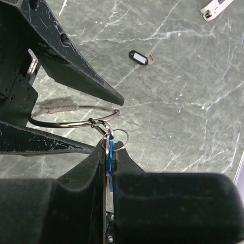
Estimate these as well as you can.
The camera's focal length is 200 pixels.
Guess how far the black-headed key at column 139, row 57 is from the lens. Round it.
18 inches.
Distance of the black-headed key at column 139, row 57 relative to point column 28, row 131? Round it.
14 inches.
Compare the depth of point column 181, row 125 and point column 91, row 40; which is closer to the camera?
Point column 91, row 40.
If I'm looking through this camera, how far away is point column 76, row 156? Round it.
16 inches.
Which one's nearer, point column 129, row 109 or point column 28, row 131?
Point column 28, row 131.
Which object has the greater depth, point column 55, row 28 or point column 217, row 60?
Point column 217, row 60.
dist point column 129, row 109 to point column 217, row 60? Round it.
11 inches.
